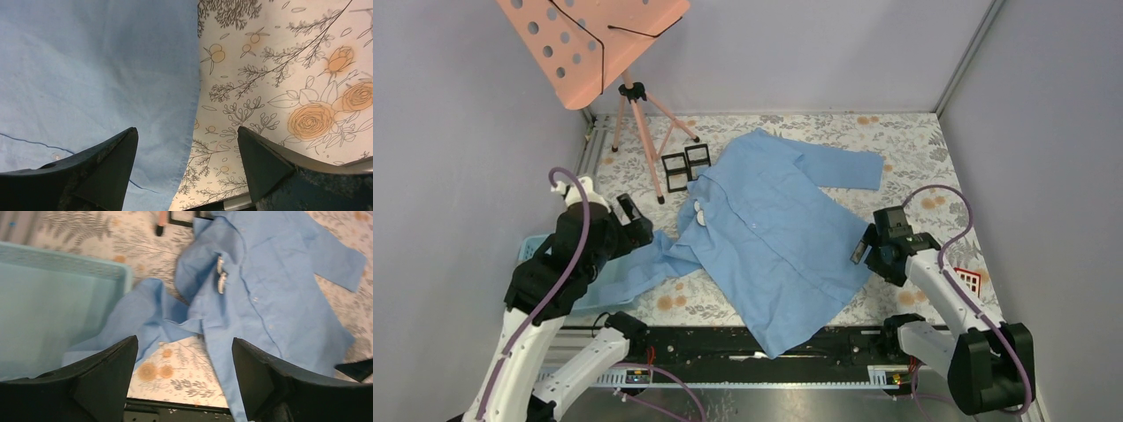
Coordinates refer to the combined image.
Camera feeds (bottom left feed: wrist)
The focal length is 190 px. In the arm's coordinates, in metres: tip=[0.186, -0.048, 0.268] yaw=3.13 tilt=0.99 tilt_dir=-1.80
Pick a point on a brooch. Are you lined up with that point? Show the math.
Brooch: pixel (222, 277)
Going straight down, the gripper lands at: (149, 337)
Offset right in the image ≈ 0.126 m
Offset up in the image ≈ 0.113 m
Image right, in the arm's axes = (cos(yaw), sin(yaw)) = (cos(3.13), sin(3.13)) = (-1.000, 0.012)
Image up, in the arm's axes = (-sin(yaw), cos(yaw)) = (-0.012, -1.000)
Move = offset right × image right + offset up × image up = 0.126 × (-1.000, 0.012) + 0.113 × (-0.012, -1.000) = (-0.127, -0.111) m
Target = tip + move = (0.186, -0.048) + (-0.127, -0.111) = (0.059, -0.159) m
Length of the move = √((-0.127)² + (-0.111)²) = 0.169 m
Lined up (within 0.02 m)? 0.169 ≥ 0.02, so no
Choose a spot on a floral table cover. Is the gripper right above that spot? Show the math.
Floral table cover: pixel (176, 374)
Going straight down, the gripper lands at: (149, 337)
Offset right in the image ≈ 0.063 m
Offset up in the image ≈ -0.079 m
Image right, in the arm's axes = (cos(yaw), sin(yaw)) = (cos(3.13), sin(3.13)) = (-1.000, 0.012)
Image up, in the arm's axes = (-sin(yaw), cos(yaw)) = (-0.012, -1.000)
Move = offset right × image right + offset up × image up = 0.063 × (-1.000, 0.012) + (-0.079) × (-0.012, -1.000) = (-0.062, 0.080) m
Target = tip + move = (0.186, -0.048) + (-0.062, 0.080) = (0.124, 0.032) m
Length of the move = √((-0.062)² + 0.080²) = 0.101 m
Lined up (within 0.02 m)? 0.101 ≥ 0.02, so no
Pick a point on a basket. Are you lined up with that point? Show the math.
Basket: pixel (65, 264)
Going straight down, the gripper lands at: (149, 337)
Offset right in the image ≈ -0.145 m
Offset up in the image ≈ 0.124 m
Image right, in the arm's axes = (cos(yaw), sin(yaw)) = (cos(3.13), sin(3.13)) = (-1.000, 0.012)
Image up, in the arm's axes = (-sin(yaw), cos(yaw)) = (-0.012, -1.000)
Move = offset right × image right + offset up × image up = -0.145 × (-1.000, 0.012) + 0.124 × (-0.012, -1.000) = (0.144, -0.126) m
Target = tip + move = (0.186, -0.048) + (0.144, -0.126) = (0.330, -0.174) m
Length of the move = √(0.144² + (-0.126)²) = 0.191 m
Lined up (within 0.02 m)? 0.191 ≥ 0.02, so no
